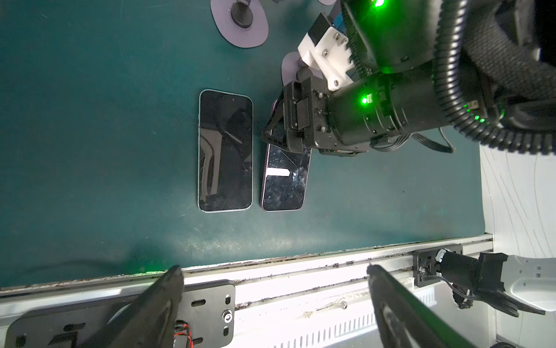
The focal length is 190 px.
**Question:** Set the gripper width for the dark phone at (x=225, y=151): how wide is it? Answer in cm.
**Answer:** 7.1 cm.

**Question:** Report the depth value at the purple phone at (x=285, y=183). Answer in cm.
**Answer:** 29.7 cm.

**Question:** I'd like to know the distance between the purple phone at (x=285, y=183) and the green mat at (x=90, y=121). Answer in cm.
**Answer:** 24.0 cm.

